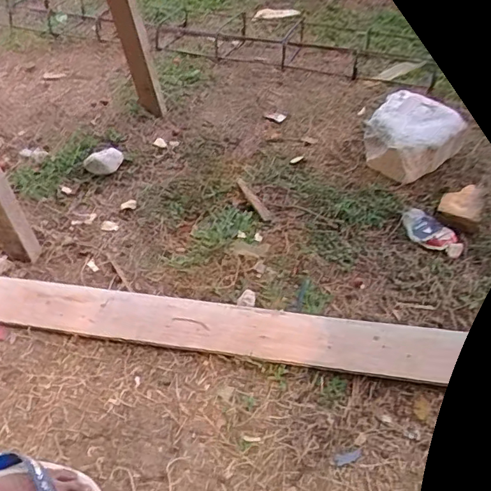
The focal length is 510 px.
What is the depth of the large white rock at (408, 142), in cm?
110.7
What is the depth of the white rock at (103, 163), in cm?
114.9
